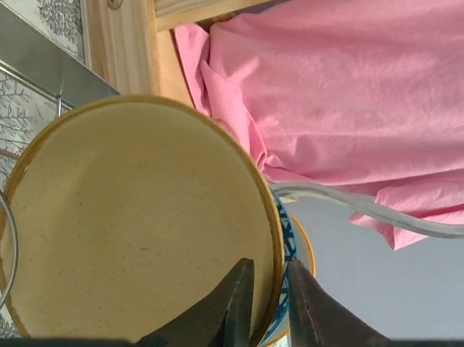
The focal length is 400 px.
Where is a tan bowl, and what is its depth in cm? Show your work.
Pixel: (138, 202)
Endpoints: (14, 211), (280, 228)
Size in pixels = sqrt((280 - 14)^2 + (228 - 211)^2) = 267 px
Real size: about 10.8 cm
Depth = focal length * real size / size in pixels = 400 * 10.8 / 267 = 16.2 cm
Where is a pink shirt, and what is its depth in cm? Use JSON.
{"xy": [429, 87], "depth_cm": 48.6}
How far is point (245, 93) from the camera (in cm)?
50.5
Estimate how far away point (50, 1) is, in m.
0.263
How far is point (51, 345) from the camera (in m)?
0.033
